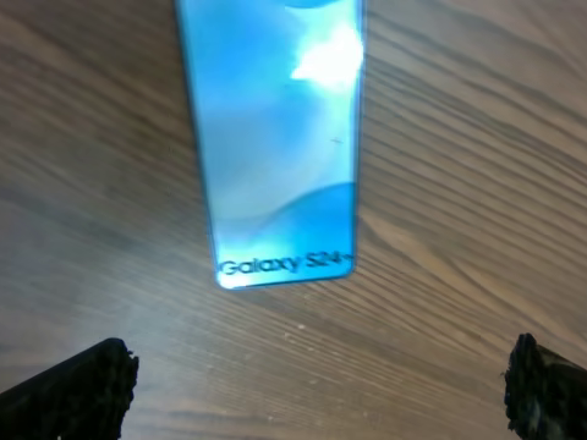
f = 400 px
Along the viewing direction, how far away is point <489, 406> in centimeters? Approximately 29.7 centimetres.
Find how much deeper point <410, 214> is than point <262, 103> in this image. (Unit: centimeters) That's about 4.0 centimetres.
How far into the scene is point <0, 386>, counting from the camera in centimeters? Around 24.3 centimetres.
